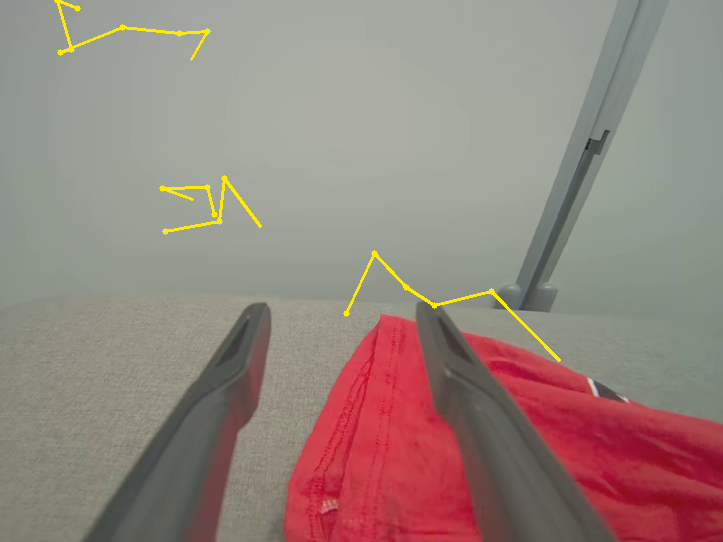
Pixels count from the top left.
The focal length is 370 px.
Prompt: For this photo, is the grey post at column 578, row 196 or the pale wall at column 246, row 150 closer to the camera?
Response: the pale wall

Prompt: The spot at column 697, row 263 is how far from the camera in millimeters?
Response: around 659 mm

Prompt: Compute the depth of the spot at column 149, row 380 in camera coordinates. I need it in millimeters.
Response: around 228 mm

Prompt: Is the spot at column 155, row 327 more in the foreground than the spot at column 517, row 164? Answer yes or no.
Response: yes

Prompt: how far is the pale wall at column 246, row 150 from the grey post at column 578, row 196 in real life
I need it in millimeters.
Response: around 510 mm

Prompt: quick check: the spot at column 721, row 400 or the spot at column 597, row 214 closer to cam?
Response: the spot at column 721, row 400

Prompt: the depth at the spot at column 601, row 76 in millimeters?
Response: around 504 mm

